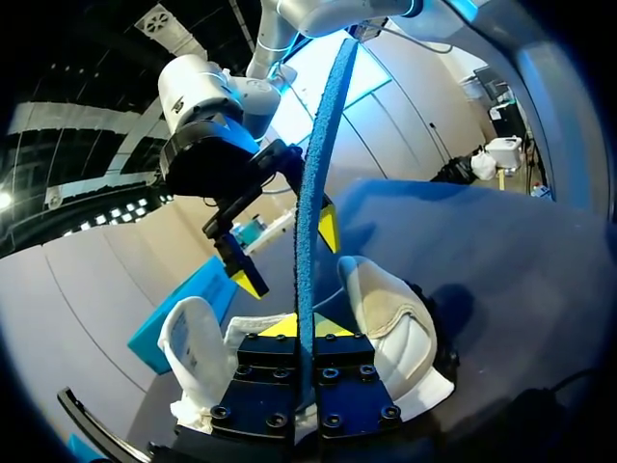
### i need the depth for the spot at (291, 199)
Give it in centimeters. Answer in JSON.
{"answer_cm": 225.9}

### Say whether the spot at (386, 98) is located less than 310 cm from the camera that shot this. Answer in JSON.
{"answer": true}

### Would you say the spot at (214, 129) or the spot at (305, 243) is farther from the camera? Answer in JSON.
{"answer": "spot at (214, 129)"}

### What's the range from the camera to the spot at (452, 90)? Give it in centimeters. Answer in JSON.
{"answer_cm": 150.2}

